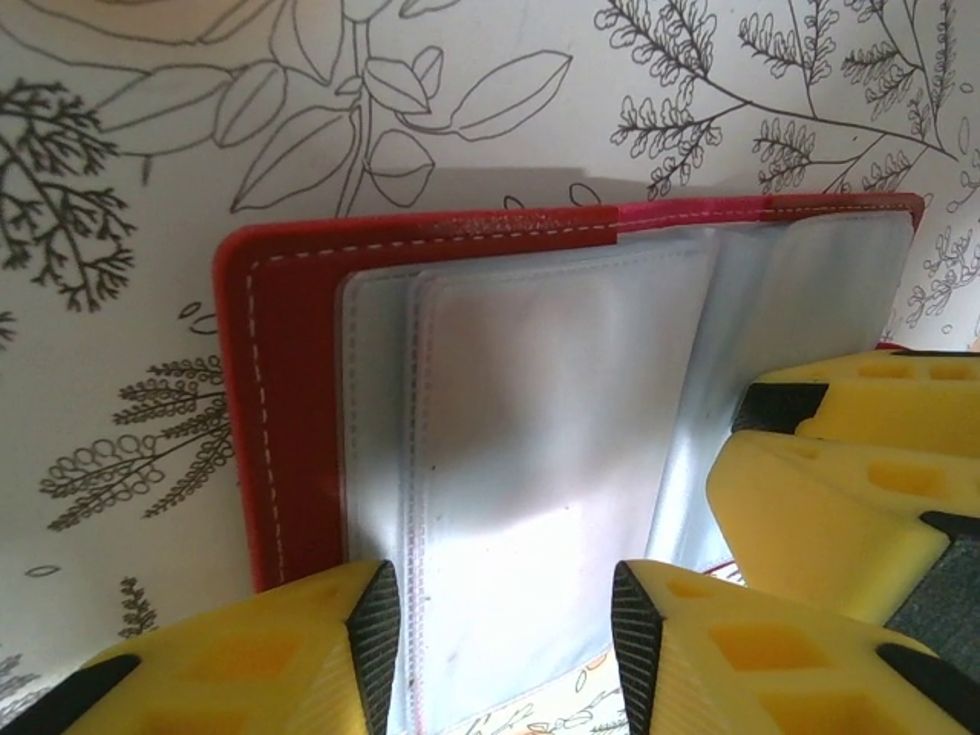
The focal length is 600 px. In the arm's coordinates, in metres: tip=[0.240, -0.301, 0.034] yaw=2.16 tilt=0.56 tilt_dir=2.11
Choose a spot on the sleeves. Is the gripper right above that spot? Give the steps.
Sleeves: at (521, 398)
Going straight down, the gripper lands at: (475, 548)
Offset right in the image ≈ 0.009 m
Offset up in the image ≈ 0.026 m
Image right, in the arm's axes = (cos(yaw), sin(yaw)) = (cos(2.16), sin(2.16)) = (-0.556, 0.831)
Image up, in the arm's axes = (-sin(yaw), cos(yaw)) = (-0.831, -0.556)
Move = offset right × image right + offset up × image up = 0.009 × (-0.556, 0.831) + 0.026 × (-0.831, -0.556) = (-0.027, -0.007) m
Target = tip + move = (0.240, -0.301) + (-0.027, -0.007) = (0.213, -0.308) m
Distance to move = √((-0.027)² + (-0.007)²) = 0.028 m
Lined up (within 0.02 m)? 0.028 ≥ 0.02, so no
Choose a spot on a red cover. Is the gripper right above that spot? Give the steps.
Red cover: at (284, 415)
Going straight down, the gripper lands at: (475, 548)
Offset right in the image ≈ -0.025 m
Offset up in the image ≈ 0.033 m
Image right, in the arm's axes = (cos(yaw), sin(yaw)) = (cos(2.16), sin(2.16)) = (-0.556, 0.831)
Image up, in the arm's axes = (-sin(yaw), cos(yaw)) = (-0.831, -0.556)
Move = offset right × image right + offset up × image up = -0.025 × (-0.556, 0.831) + 0.033 × (-0.831, -0.556) = (-0.014, -0.039) m
Target = tip + move = (0.240, -0.301) + (-0.014, -0.039) = (0.226, -0.340) m
Distance to move = √((-0.014)² + (-0.039)²) = 0.041 m
Lined up (within 0.02 m)? 0.041 ≥ 0.02, so no
